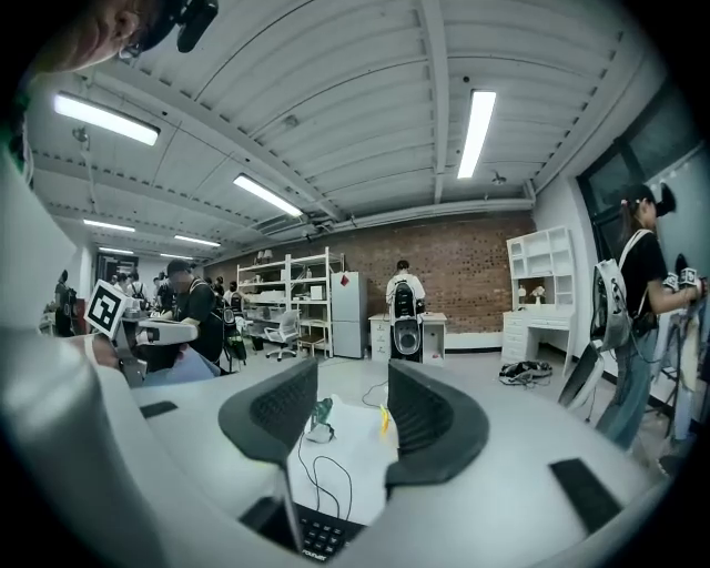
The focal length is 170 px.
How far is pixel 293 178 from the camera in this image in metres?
2.10

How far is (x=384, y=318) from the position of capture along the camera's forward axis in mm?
2671

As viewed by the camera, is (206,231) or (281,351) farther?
(206,231)

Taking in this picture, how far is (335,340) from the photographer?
9.470 ft

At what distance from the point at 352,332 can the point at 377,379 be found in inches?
36.59

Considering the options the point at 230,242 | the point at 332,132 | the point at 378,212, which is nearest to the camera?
the point at 332,132

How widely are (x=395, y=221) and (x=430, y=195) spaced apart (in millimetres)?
843

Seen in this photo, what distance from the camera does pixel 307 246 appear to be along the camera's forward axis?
4.00m

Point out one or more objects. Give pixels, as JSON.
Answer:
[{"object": "keyboard", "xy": [315, 537]}]

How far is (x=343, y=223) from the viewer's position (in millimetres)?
3227

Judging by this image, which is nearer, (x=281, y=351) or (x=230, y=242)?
(x=281, y=351)

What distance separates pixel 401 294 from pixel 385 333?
0.87m

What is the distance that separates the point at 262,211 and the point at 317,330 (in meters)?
2.73

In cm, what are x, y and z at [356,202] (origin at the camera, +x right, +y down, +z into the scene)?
(11.1, -150.2, 310.1)

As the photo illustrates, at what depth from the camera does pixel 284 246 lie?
4317 millimetres

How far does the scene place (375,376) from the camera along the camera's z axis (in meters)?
2.12

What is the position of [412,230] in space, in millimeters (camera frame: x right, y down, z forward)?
(1182, -947, 3055)

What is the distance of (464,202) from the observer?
2.34 m
